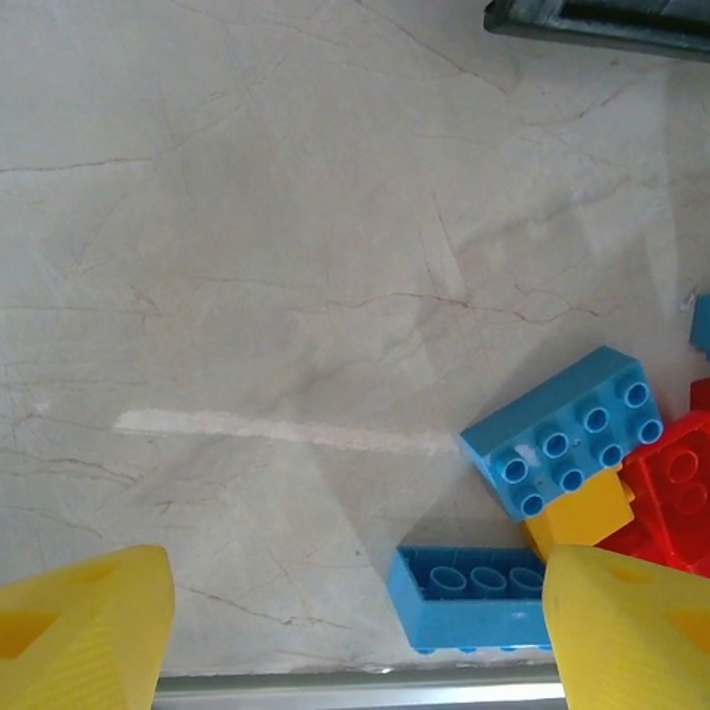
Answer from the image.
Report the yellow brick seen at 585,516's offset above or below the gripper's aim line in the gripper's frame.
7 cm down

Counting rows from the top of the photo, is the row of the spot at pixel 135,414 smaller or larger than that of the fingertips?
smaller

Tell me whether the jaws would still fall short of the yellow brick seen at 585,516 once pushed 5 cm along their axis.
yes

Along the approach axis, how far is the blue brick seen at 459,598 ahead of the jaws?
about 8 cm

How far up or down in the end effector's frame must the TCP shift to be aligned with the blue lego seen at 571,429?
4 cm down

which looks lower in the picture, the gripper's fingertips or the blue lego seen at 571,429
the gripper's fingertips

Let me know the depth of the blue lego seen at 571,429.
about 19 cm

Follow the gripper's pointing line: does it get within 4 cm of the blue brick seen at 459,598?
no

